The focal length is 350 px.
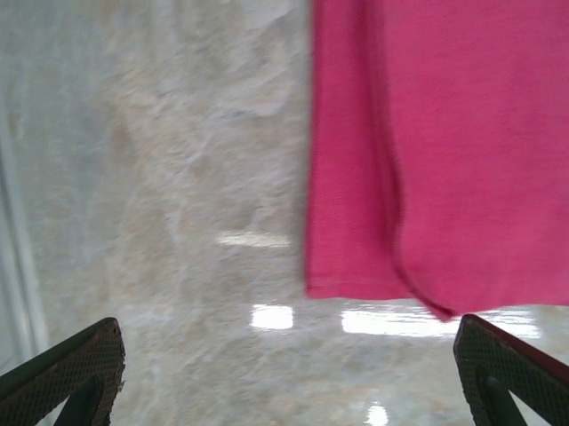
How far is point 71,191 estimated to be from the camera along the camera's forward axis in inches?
8.19

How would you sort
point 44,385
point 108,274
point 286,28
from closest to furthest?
point 44,385 → point 286,28 → point 108,274

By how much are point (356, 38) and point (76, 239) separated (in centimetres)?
20.1

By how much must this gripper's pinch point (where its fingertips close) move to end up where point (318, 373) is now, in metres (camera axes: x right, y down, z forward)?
(0.023, 0.077, 0.146)

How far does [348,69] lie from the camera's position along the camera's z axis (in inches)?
7.11

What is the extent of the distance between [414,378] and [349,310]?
0.073 meters

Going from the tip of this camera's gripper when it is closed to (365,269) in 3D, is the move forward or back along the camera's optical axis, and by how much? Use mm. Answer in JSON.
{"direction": "forward", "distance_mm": 112}

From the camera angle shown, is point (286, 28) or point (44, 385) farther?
point (286, 28)

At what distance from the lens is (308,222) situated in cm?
20.7

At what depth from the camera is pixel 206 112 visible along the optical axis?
195 mm

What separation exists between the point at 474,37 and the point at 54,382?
221 millimetres

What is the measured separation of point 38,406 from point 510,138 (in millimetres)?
221

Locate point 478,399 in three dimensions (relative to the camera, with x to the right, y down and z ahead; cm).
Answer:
(4.7, 4.5, 8.4)

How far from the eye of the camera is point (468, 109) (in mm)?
182

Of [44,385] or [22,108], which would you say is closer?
[44,385]

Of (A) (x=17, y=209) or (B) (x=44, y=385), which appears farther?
(A) (x=17, y=209)

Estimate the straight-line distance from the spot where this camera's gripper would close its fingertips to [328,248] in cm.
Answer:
11.0

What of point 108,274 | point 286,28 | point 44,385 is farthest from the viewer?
point 108,274

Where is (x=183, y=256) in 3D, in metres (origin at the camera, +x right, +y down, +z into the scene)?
(-0.063, 0.026, 0.219)

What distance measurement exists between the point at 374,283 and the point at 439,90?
0.114 metres

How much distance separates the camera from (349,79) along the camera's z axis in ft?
0.597

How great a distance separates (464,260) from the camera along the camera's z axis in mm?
200

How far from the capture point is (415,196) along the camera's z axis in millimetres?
190

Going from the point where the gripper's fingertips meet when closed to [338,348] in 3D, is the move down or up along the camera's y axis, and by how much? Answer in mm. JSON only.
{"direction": "down", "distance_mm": 57}

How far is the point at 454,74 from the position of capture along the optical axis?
179 mm

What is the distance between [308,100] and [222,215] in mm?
83

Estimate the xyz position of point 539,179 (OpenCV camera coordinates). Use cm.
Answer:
(14.0, -2.0, 18.9)
